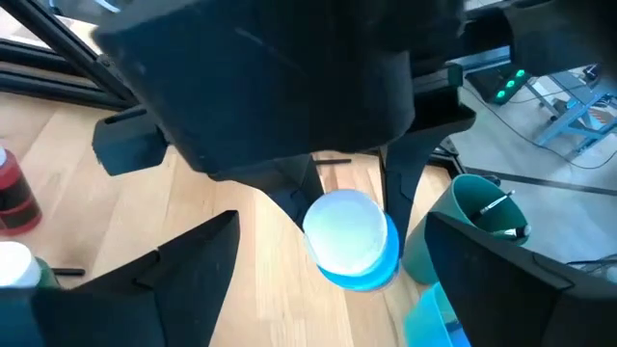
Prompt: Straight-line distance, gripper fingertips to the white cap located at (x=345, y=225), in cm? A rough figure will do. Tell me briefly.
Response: Straight-line range from the fingertips to the white cap located at (x=345, y=225): 1 cm.

